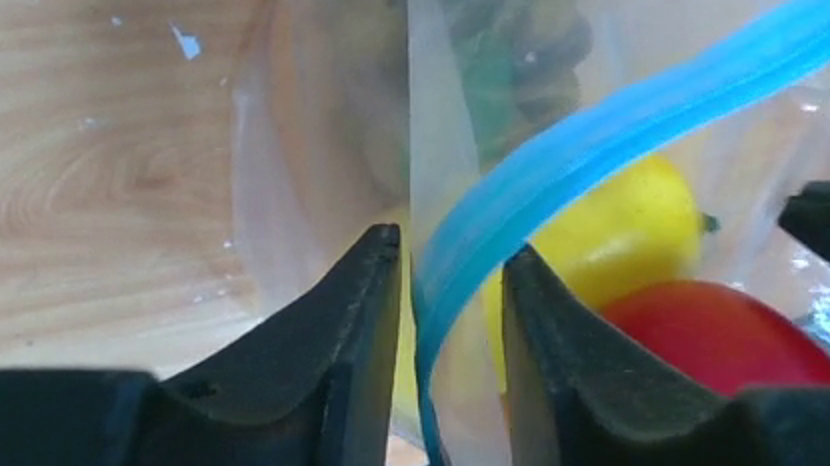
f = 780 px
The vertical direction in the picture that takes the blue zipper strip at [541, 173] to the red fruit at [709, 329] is down.
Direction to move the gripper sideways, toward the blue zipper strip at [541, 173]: right.
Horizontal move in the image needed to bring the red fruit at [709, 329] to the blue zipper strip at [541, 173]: left.
